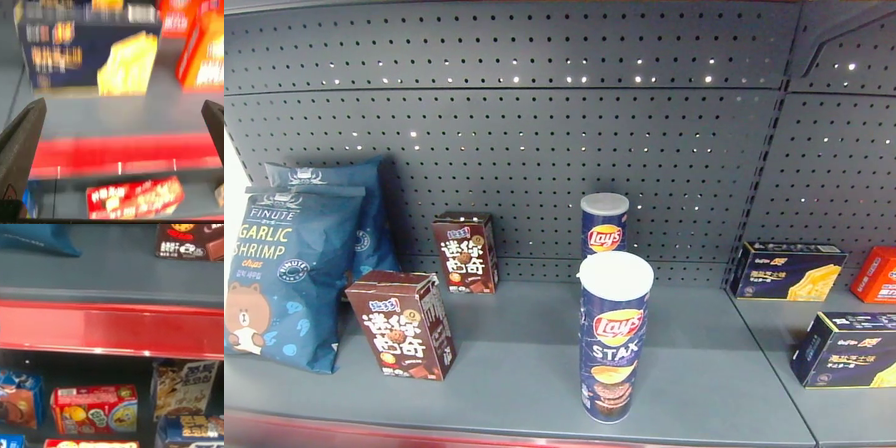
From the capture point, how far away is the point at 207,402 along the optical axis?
0.654 meters

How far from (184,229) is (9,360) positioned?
0.448 m

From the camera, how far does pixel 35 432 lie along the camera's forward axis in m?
0.596

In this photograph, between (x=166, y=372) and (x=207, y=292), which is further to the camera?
(x=166, y=372)

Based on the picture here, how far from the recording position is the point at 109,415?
0.577m

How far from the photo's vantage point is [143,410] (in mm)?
626

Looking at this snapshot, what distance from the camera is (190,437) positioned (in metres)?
0.444

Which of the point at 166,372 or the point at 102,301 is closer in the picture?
the point at 102,301

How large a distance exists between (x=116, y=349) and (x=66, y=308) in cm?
5.1

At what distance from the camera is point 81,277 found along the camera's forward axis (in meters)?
0.282

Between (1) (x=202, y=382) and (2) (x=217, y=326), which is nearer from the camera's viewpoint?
(2) (x=217, y=326)

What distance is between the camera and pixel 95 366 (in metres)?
0.647

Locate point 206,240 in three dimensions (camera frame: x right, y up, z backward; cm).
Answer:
(8.2, 8.3, -29.5)

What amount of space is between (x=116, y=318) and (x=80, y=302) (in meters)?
0.032

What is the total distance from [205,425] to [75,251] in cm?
30.2

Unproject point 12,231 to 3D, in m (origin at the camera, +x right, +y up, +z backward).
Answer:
(-0.086, 0.090, -0.284)

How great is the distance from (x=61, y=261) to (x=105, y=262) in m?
0.039

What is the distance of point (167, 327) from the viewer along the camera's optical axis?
0.854 feet

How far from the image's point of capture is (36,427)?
601 millimetres

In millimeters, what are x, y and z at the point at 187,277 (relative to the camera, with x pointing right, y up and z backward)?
(64, 50, -287)

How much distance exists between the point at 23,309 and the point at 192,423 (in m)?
0.306
